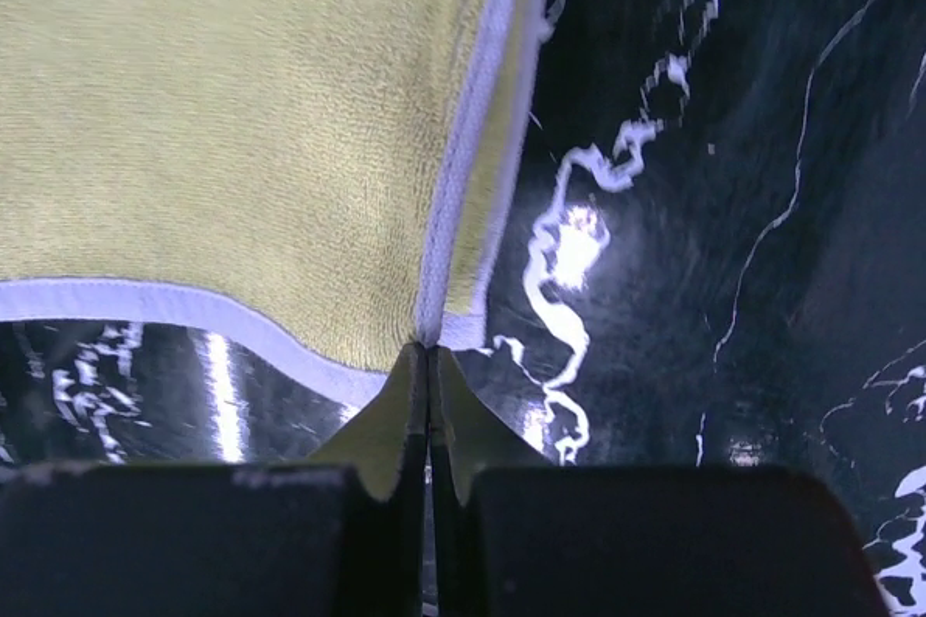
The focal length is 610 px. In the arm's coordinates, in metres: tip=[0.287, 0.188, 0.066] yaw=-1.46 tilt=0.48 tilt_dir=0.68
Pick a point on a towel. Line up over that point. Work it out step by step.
Towel: pixel (233, 118)
Spot straight below the gripper: (471, 271)
Offset right in the image ≈ -0.060 m
Offset up in the image ≈ 0.050 m
Image right, in the arm's axes = (cos(yaw), sin(yaw)) = (cos(-1.46), sin(-1.46)) = (0.111, -0.994)
Image up, in the arm's axes = (-sin(yaw), cos(yaw)) = (0.994, 0.111)
Move = offset right × image right + offset up × image up = -0.060 × (0.111, -0.994) + 0.050 × (0.994, 0.111) = (0.043, 0.065) m
Target = tip + move = (0.287, 0.188) + (0.043, 0.065) = (0.330, 0.253) m
Length of the move = √(0.043² + 0.065²) = 0.078 m
Lined up to begin with (within 0.02 m)? 0.078 ≥ 0.02, so no
